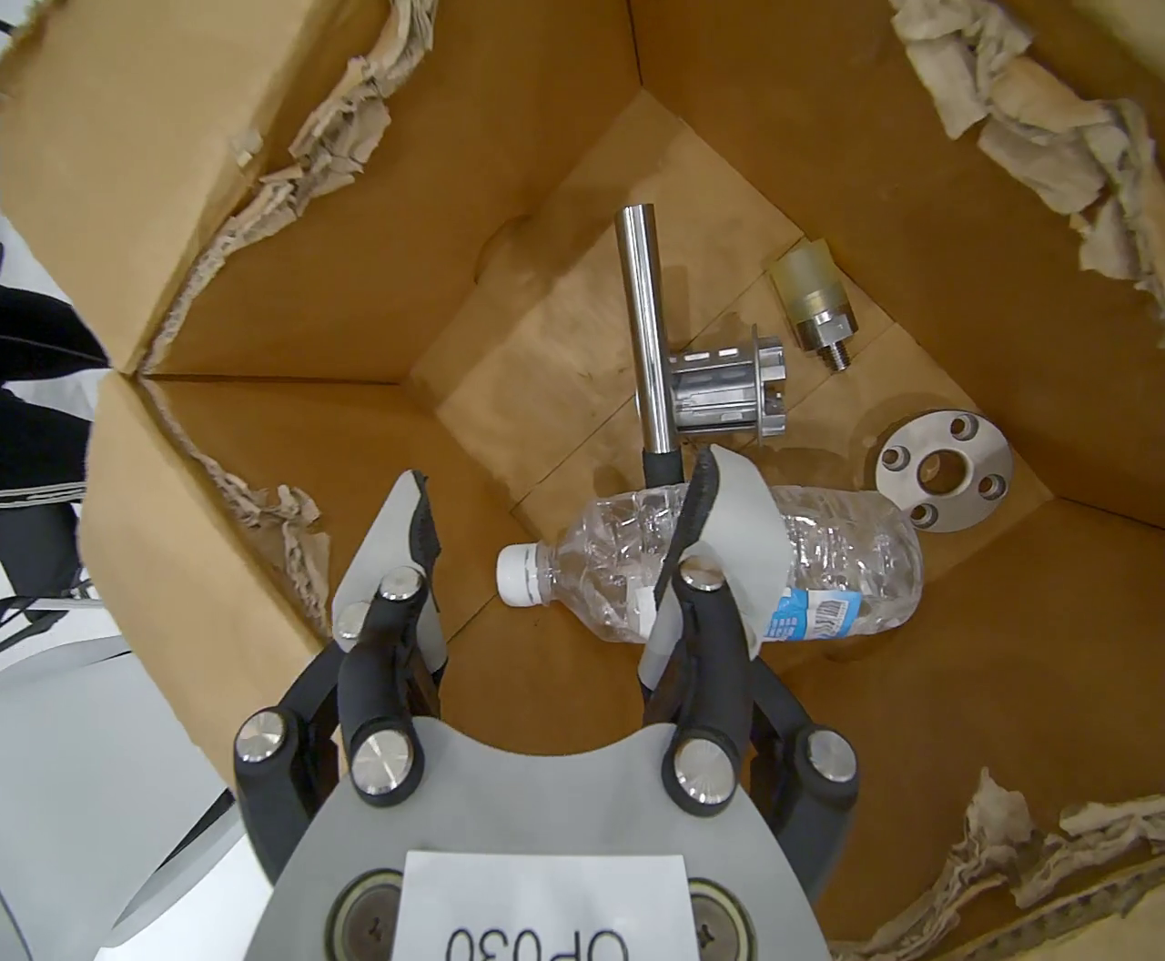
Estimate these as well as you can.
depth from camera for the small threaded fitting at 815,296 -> ~7.8 inches
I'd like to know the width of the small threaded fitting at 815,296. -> ~1.1 inches
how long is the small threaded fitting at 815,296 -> ~2.5 inches
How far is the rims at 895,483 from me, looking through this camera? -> ~7.7 inches
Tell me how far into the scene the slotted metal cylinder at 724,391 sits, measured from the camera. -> ~7.8 inches
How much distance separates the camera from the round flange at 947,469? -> ~7.8 inches
